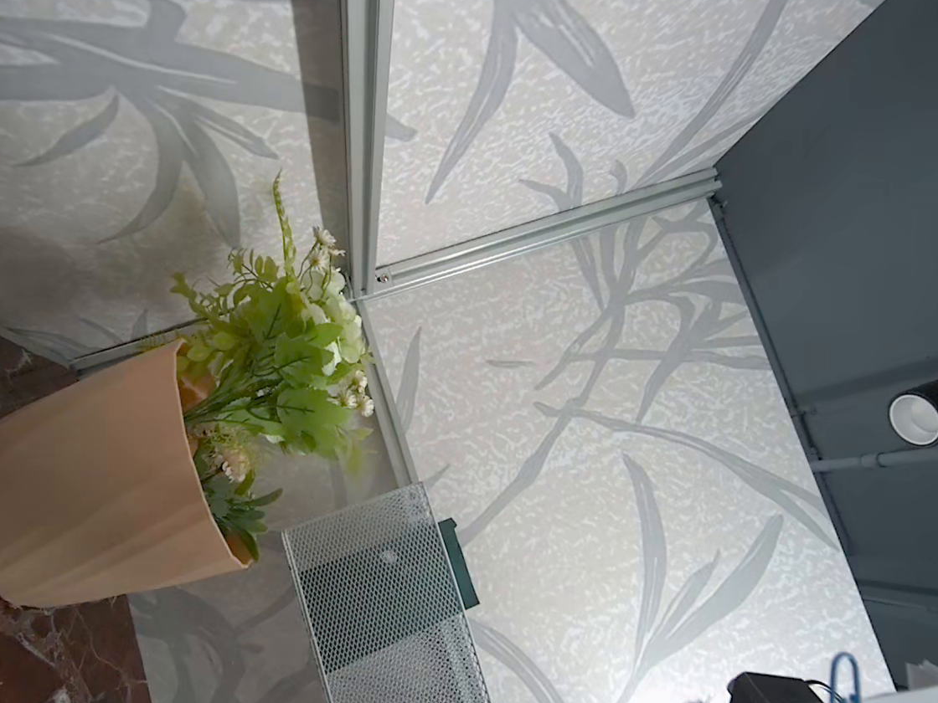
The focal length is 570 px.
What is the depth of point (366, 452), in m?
0.784
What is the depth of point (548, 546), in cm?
79.2
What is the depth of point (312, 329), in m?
0.483
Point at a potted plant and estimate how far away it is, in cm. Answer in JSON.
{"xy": [109, 498], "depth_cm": 41.8}
